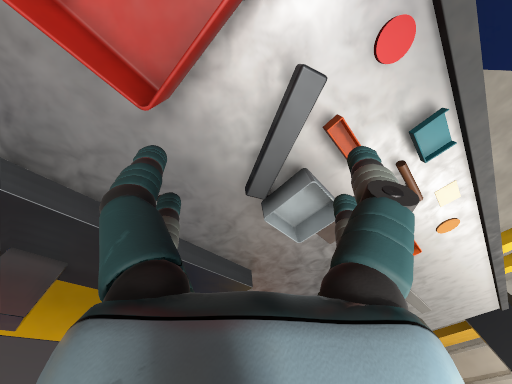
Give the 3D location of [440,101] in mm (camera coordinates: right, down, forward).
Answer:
(364, -178, 354)

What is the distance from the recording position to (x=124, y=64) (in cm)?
26.2

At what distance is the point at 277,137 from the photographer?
12.92 inches

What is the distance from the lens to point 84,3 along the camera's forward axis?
228 millimetres

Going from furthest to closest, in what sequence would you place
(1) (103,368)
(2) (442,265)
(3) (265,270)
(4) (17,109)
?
(2) (442,265), (3) (265,270), (4) (17,109), (1) (103,368)

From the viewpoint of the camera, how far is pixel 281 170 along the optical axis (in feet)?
1.347

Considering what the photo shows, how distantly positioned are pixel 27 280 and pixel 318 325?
0.593 metres

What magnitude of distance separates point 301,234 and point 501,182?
9.060ft

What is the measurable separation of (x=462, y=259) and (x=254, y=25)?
114.2 centimetres

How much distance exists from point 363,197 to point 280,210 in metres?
0.395

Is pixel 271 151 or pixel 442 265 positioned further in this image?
pixel 442 265

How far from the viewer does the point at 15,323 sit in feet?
1.115

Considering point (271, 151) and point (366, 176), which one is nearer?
point (366, 176)

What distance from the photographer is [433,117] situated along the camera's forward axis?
1.154 feet

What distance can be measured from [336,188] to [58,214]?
0.590 meters

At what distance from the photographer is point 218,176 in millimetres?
403

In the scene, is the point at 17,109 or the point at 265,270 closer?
the point at 17,109

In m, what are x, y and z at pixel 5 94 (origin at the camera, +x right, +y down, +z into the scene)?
(-0.388, -0.151, 0.278)

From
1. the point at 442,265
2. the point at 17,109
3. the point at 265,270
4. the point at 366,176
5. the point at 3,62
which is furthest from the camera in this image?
the point at 442,265

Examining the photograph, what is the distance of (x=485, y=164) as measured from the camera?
0.443m

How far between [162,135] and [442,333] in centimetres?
471.3

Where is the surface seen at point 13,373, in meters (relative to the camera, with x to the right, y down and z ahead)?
(-0.329, 0.247, 0.244)

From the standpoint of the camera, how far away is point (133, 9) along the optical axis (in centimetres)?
23.6
